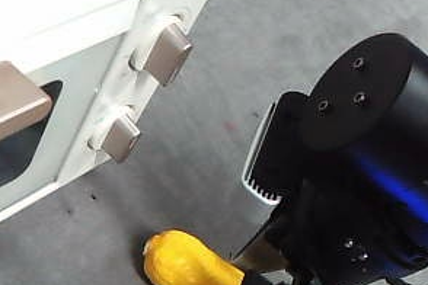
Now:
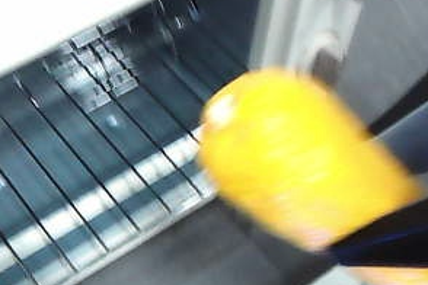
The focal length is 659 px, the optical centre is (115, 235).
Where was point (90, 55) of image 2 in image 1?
out of view
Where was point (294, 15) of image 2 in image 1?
[98, 87]
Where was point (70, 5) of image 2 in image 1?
out of view
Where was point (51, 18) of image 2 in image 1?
out of view
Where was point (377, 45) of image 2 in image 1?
[156, 106]
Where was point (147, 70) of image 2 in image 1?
out of view
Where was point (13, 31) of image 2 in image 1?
out of view
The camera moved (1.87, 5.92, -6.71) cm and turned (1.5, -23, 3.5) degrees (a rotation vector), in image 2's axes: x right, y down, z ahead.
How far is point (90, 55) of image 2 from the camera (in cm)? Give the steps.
Same point in image 1: out of view, so can't triangulate
Depth ≈ 51.8 cm
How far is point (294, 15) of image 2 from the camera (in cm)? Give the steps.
Same point in image 1: (98, 87)
Lens distortion: small
Corrected for the turn = (98, 87) rotated by (-1.5, 23, -3.5) degrees = (364, 88)
Parallax in y = 88 - 15 = 73 px
Pixels from centre = 88 - 235 = -147 px
Depth = (focal length * move down - pixels from centre * move ahead) / parallax = (659 * 5.92 - (-147) * (-6.71)) / 73 = (3901.28 - 986.37) / 73 = 2914.91 / 73 = 39.9 cm
